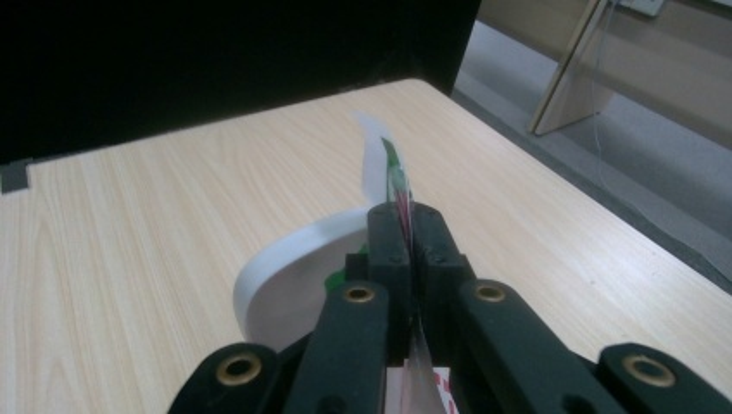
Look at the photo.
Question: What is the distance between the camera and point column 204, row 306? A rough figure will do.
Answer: Approx. 0.30 metres

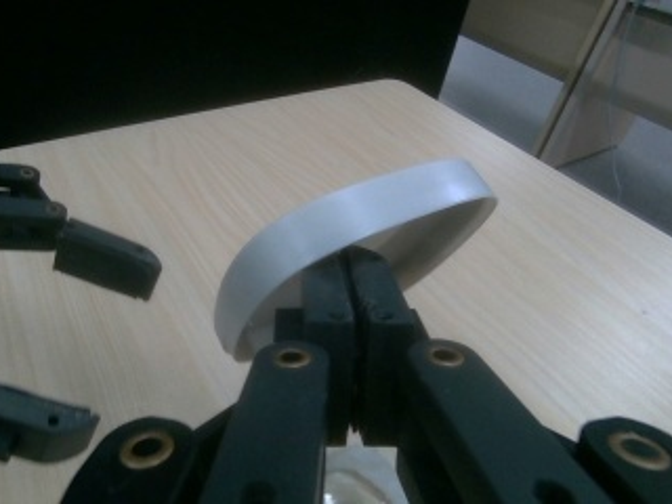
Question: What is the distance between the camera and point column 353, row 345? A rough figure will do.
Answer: Approx. 0.08 metres

